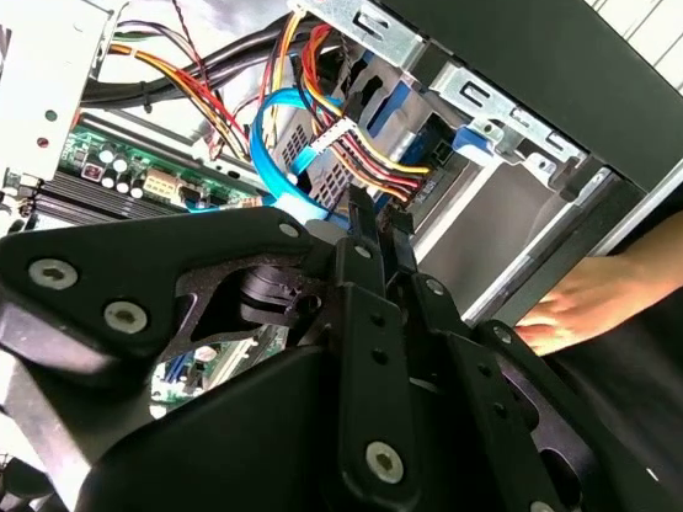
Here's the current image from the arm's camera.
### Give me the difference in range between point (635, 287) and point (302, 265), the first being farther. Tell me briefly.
Looks like 15.1 inches.

